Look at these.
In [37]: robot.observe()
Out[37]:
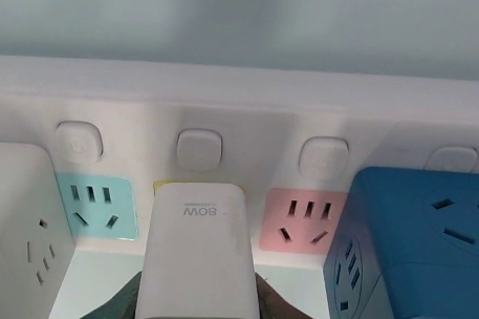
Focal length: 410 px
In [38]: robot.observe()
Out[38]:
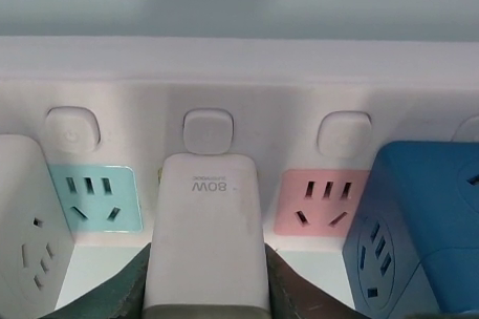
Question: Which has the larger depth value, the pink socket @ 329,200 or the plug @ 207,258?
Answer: the pink socket

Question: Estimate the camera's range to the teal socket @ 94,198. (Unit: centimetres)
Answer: 14.7 centimetres

